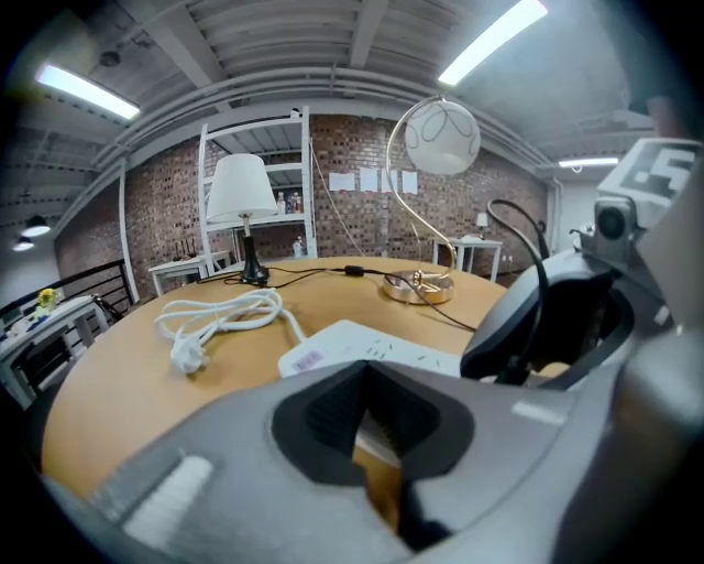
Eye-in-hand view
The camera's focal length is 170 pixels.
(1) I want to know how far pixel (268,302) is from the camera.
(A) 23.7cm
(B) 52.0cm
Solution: A
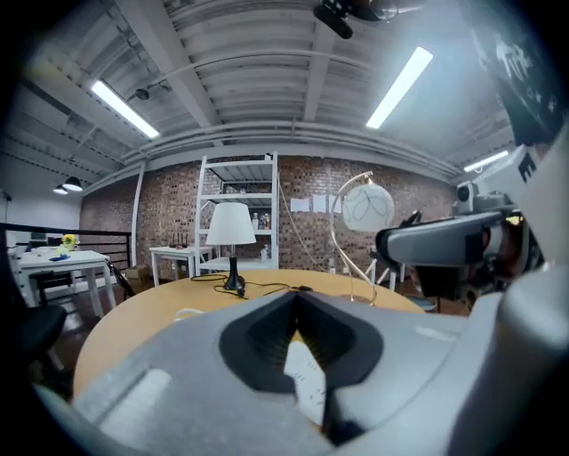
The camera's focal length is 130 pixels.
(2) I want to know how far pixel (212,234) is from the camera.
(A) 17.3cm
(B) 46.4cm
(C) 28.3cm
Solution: B
